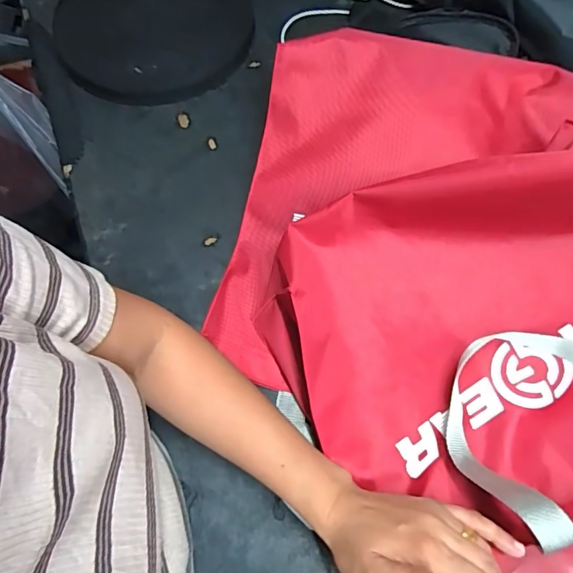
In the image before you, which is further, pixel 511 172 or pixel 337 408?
pixel 337 408

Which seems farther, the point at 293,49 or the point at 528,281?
the point at 293,49

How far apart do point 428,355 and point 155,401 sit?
25.3 centimetres

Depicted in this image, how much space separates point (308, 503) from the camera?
1.134 feet

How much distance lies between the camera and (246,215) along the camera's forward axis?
505 millimetres

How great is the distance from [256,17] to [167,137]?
0.267 m

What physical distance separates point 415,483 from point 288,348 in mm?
158

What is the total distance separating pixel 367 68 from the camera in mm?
477

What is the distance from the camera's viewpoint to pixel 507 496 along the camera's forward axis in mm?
329

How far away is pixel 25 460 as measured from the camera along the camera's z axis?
0.681 ft

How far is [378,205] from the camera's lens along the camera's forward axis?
42.4cm

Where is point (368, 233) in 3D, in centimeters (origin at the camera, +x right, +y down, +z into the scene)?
(8.1, -5.3, 44.2)

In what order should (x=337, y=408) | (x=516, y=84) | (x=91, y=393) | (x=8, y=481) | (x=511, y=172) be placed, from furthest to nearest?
(x=516, y=84), (x=337, y=408), (x=511, y=172), (x=91, y=393), (x=8, y=481)

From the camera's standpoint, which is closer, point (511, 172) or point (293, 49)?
point (511, 172)

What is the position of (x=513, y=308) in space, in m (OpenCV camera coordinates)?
(0.220, 0.021, 0.434)

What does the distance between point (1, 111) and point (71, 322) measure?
49.6 cm

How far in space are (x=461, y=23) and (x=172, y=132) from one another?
0.392 metres

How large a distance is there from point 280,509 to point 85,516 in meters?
0.210

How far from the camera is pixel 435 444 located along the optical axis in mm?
401

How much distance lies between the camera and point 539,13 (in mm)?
503

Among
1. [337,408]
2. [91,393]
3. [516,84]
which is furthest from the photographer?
[516,84]

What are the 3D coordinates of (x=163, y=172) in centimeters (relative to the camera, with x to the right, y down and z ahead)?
(-15.1, -14.1, 55.2)

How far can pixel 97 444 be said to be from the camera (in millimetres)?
239
